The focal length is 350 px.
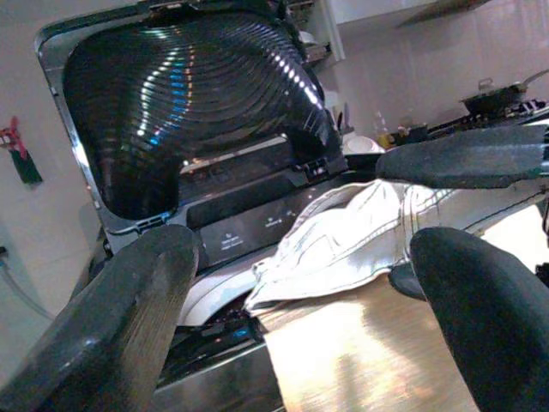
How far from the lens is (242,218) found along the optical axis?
0.589 meters

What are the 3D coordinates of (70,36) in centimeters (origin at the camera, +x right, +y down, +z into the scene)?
(-31.8, -26.3, 53.0)

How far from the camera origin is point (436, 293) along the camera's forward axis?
0.300 feet

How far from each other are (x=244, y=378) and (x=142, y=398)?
0.645ft

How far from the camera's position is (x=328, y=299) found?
0.264 meters

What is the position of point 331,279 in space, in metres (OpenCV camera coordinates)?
(0.039, 0.053, 0.259)

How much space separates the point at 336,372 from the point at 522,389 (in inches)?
8.16

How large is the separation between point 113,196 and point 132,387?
0.500 meters

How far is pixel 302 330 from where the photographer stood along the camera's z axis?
253 millimetres

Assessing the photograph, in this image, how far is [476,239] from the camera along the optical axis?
0.084 metres

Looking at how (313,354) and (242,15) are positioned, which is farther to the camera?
(242,15)

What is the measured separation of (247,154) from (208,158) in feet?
0.221

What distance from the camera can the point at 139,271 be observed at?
71 millimetres

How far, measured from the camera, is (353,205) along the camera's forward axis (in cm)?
26.2

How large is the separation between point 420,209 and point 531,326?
0.502 feet

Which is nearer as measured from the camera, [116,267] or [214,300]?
[116,267]

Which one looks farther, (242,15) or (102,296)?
(242,15)

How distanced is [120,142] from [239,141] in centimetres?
18.6

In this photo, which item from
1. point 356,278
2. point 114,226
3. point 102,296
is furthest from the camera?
point 114,226

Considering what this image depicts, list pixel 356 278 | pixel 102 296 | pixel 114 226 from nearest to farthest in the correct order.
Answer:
pixel 102 296 < pixel 356 278 < pixel 114 226

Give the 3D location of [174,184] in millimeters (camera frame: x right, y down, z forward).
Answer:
(-163, -36, 548)

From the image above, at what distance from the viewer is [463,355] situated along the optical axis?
7.9 cm

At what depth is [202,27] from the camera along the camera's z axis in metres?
0.613
